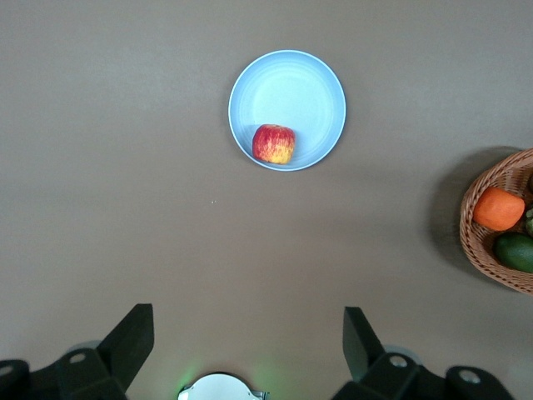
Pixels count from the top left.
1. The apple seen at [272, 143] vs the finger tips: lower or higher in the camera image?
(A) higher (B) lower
(A) higher
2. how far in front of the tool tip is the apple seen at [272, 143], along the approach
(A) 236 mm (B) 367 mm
(B) 367 mm
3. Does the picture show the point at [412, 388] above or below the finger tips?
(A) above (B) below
(B) below
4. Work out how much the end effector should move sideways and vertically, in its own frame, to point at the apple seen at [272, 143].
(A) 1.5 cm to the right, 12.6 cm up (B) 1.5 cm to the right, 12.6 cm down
(A) 1.5 cm to the right, 12.6 cm up
